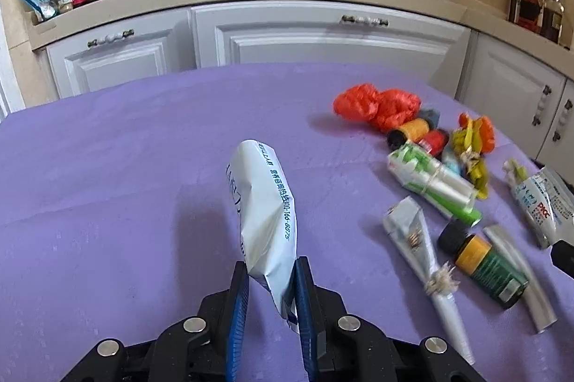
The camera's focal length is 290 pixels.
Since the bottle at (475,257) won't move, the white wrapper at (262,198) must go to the right in the image to meet it.
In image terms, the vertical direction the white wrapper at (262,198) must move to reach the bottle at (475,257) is down.
